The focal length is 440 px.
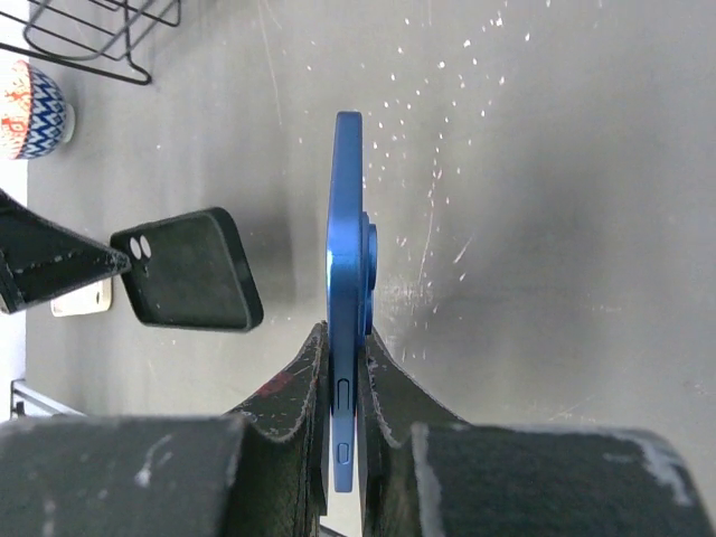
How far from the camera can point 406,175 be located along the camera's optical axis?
24.3 centimetres

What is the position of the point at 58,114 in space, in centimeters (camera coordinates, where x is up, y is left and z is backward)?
(18.8, 35.6, -51.6)

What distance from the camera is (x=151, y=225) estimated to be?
0.29m

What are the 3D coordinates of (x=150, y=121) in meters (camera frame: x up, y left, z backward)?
(0.148, 0.203, -0.427)

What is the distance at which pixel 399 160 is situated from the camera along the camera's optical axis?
0.805ft

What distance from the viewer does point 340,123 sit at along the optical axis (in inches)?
4.88

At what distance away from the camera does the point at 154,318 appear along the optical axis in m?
0.34

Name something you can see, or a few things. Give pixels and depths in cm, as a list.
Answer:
- blue phone (346, 257): 9.2 cm

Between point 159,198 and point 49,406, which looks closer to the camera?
point 159,198

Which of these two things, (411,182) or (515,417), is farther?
(411,182)

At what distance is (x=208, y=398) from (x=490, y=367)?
0.799ft

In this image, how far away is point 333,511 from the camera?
27.2 cm

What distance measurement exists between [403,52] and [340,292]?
7.84 inches

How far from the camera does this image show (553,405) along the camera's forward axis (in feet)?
0.63

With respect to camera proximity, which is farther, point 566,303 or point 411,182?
point 411,182

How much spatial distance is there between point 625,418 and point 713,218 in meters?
0.08

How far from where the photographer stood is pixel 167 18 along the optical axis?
16.22 inches

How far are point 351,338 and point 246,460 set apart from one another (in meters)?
0.07
